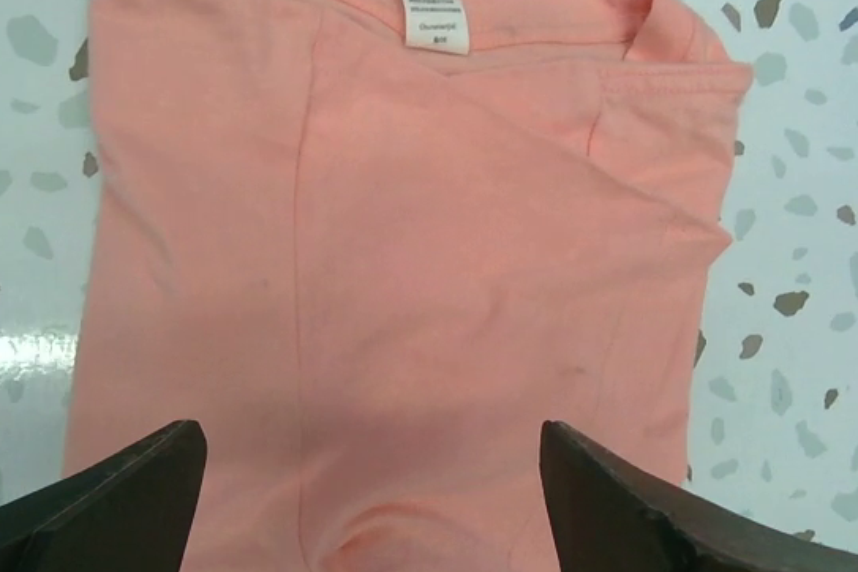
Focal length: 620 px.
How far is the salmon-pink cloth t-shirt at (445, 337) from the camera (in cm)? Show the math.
Physical span ~ 23.9 cm
Opposite edges: (85, 318), (692, 351)
Span in pixels = sqrt((692 - 85)**2 + (351 - 318)**2) = 608 px
Depth = focal length * physical span / span in pixels = 620 * 23.9 / 608 = 24.4 cm
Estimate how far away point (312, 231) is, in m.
0.230
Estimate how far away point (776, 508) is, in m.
0.268
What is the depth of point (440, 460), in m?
0.237
